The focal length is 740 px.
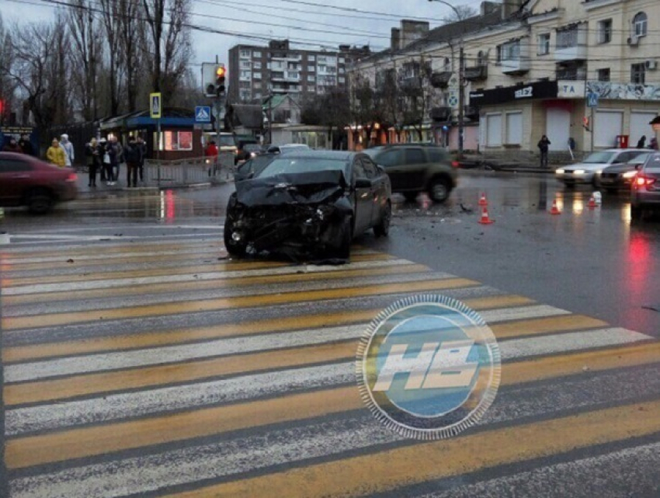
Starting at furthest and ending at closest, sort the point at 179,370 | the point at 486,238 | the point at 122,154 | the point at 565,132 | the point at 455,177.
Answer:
the point at 565,132 → the point at 122,154 → the point at 455,177 → the point at 486,238 → the point at 179,370

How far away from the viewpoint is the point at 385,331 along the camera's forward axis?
6.70 metres

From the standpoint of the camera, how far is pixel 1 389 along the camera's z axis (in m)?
5.15

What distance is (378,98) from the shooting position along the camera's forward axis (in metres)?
66.9

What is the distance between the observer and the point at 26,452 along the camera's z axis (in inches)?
162

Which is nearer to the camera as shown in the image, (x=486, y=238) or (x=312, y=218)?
(x=312, y=218)

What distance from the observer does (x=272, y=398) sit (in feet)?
16.3

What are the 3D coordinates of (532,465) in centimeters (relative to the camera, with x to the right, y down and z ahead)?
(109, 116, 396)

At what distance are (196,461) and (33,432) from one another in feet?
3.64

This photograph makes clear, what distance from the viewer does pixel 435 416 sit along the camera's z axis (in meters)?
4.57

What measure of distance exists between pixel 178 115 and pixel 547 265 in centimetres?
4005

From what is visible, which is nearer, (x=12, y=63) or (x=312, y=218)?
(x=312, y=218)

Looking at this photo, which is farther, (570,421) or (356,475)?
(570,421)

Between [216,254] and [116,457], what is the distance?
7.10 meters

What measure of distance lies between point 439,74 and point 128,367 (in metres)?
65.0

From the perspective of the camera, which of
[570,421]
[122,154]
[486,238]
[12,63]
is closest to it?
[570,421]

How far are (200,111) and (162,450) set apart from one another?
89.4 ft

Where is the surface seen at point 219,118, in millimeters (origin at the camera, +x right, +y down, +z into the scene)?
(-4360, -5141, 29094)

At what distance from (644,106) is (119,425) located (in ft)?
166

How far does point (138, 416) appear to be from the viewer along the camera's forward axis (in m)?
4.64

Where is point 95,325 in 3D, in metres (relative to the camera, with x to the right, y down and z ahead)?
(-2.19, 0.71, 6.92)

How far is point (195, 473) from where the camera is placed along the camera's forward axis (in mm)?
3852

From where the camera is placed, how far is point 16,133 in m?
45.2
